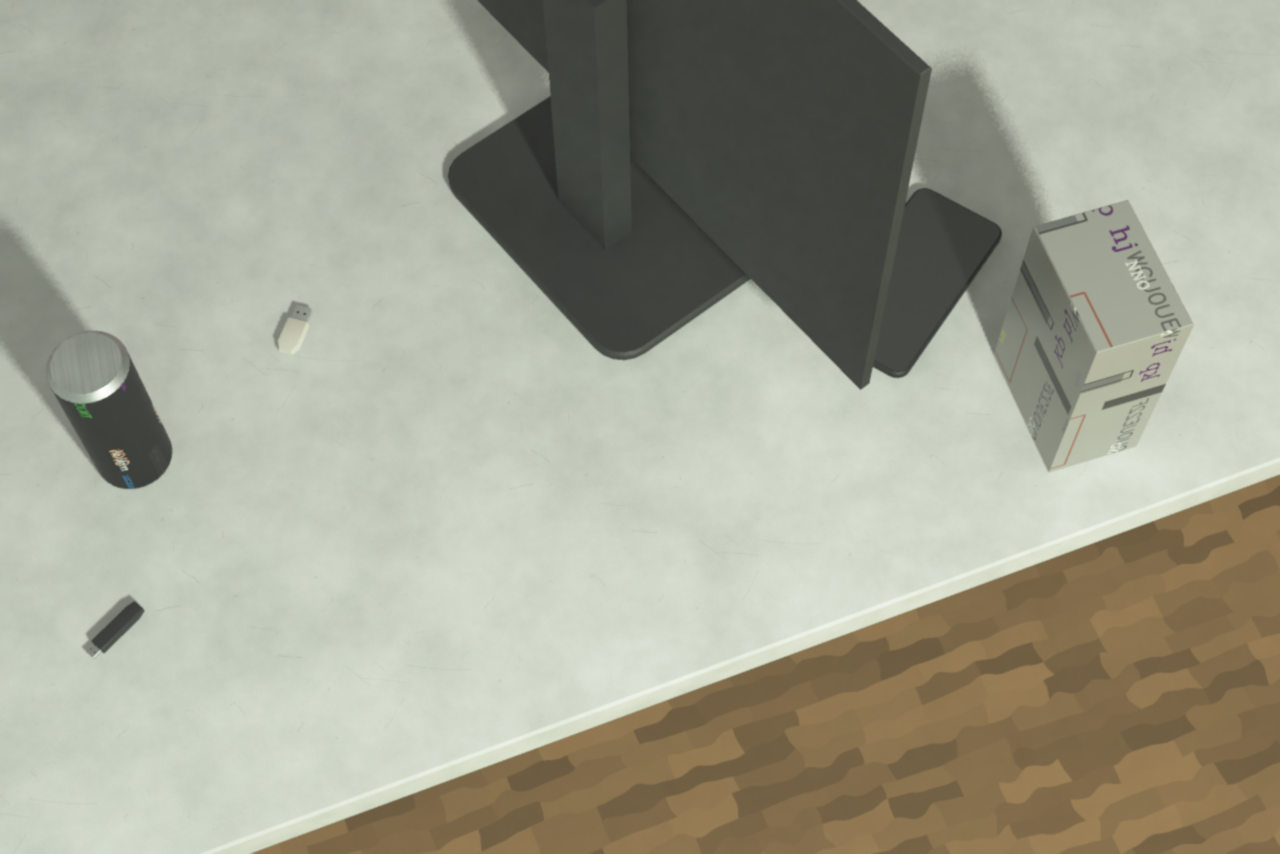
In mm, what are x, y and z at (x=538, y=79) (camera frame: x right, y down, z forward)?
(-79, -269, 1509)

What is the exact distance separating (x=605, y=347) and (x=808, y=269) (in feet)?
0.706

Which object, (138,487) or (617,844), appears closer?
(138,487)

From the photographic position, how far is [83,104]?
1.502 meters

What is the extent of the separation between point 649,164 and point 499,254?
160mm

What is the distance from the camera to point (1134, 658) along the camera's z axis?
2.192 metres

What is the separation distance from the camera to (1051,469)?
4.407 feet

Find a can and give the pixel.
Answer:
(109, 409)

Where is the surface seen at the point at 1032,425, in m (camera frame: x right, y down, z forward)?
(0.272, -0.001, 1.352)

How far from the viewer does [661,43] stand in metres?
1.202

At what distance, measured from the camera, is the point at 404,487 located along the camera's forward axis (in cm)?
134.7

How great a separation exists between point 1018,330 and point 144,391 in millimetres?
587

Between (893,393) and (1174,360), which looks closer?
(1174,360)

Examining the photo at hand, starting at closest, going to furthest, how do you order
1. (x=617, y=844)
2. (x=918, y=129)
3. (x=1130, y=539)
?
(x=918, y=129) → (x=617, y=844) → (x=1130, y=539)

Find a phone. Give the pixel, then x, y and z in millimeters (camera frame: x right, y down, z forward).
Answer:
(929, 275), at (210, -110, 1414)

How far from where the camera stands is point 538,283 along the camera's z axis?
1413 millimetres

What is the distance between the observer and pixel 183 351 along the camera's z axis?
139.9 cm

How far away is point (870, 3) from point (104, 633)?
29.82 inches

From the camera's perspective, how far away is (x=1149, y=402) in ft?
4.248
